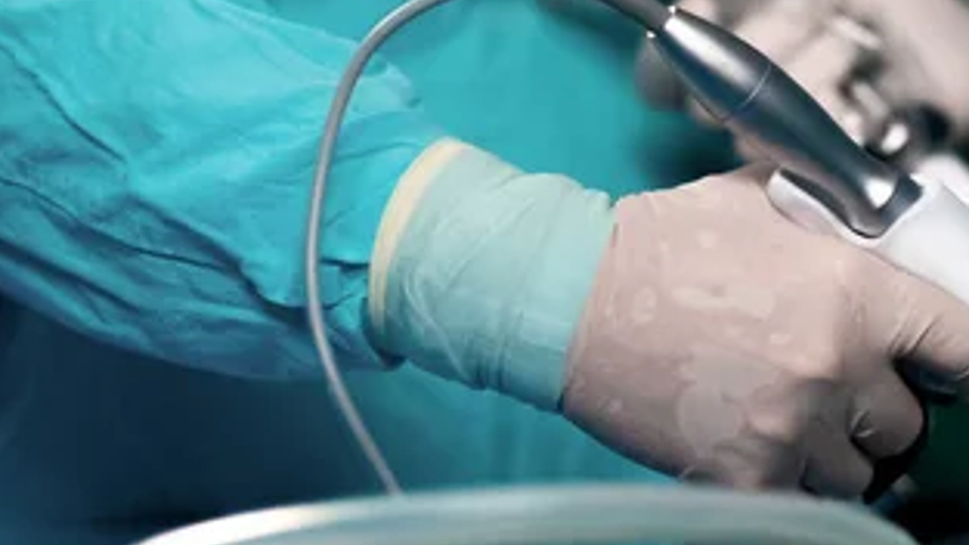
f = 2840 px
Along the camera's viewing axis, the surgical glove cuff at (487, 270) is 744 millimeters out.
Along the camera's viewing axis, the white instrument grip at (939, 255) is 763 millimeters out.
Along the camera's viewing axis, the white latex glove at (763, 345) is 745 millimeters out.
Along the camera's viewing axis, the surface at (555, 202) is 762 millimeters out.
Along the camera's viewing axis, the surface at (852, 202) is 766 millimeters out.
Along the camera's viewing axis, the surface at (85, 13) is 762 millimeters out.
